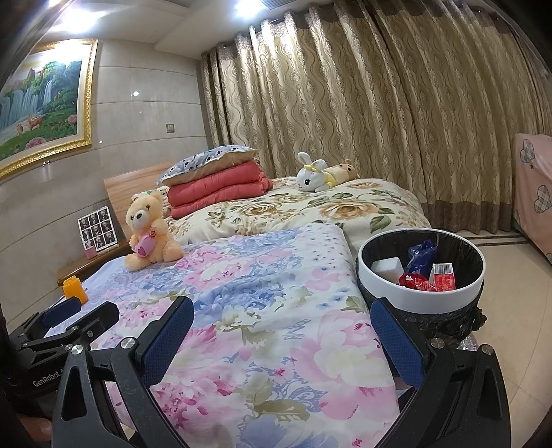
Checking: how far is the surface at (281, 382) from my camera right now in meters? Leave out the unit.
0.161
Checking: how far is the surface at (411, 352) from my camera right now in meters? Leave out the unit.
0.061
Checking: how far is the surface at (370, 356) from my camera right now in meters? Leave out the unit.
0.164
